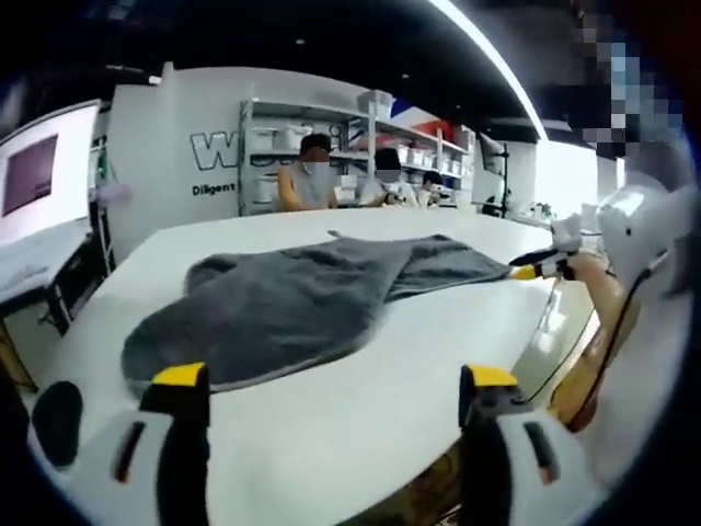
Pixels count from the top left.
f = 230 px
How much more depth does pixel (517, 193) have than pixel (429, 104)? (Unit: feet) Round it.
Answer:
2 feet
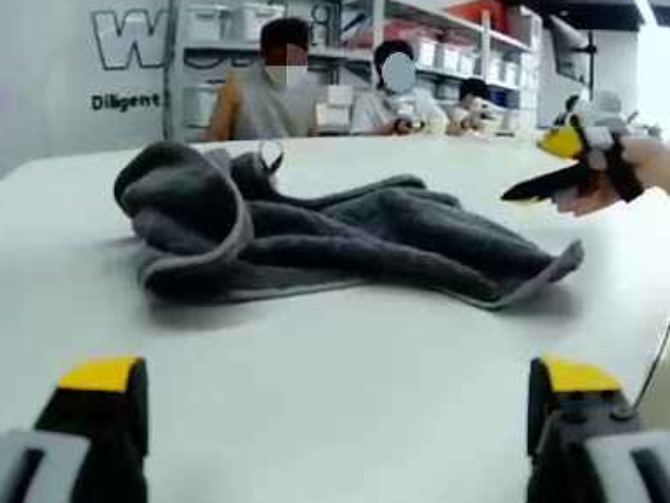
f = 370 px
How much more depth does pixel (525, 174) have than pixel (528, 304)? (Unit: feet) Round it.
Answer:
2 feet
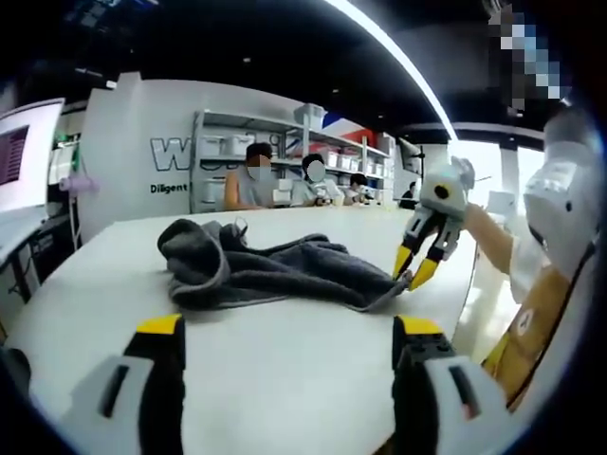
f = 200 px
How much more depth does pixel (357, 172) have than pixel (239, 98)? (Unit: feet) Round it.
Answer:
4 feet
